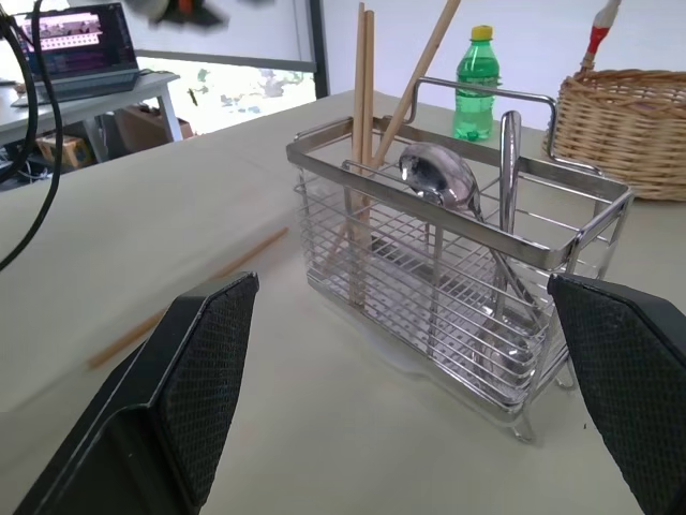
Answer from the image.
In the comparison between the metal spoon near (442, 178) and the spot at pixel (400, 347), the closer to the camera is the metal spoon near (442, 178).
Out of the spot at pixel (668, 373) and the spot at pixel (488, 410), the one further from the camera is the spot at pixel (488, 410).
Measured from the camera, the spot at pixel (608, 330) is 79 mm away.
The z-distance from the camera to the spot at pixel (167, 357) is 64 mm.
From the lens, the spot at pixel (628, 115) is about 444 mm away.
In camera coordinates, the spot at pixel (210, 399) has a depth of 72 mm.
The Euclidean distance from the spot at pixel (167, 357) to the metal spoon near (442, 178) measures 206 mm.
